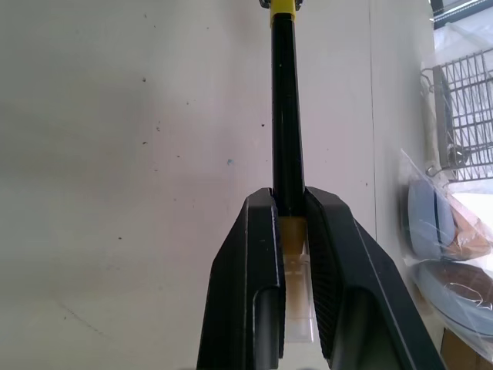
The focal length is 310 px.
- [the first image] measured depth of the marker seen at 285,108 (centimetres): 10
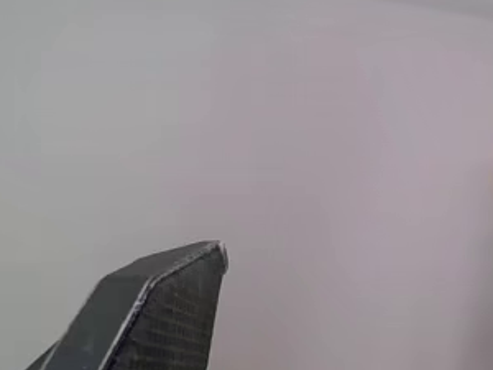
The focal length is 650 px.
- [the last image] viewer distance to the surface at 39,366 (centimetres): 7
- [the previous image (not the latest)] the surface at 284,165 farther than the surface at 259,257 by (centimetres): 3
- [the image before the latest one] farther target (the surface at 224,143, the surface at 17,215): surface at 224,143
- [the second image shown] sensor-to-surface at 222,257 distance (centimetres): 10
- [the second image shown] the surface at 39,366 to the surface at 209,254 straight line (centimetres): 3
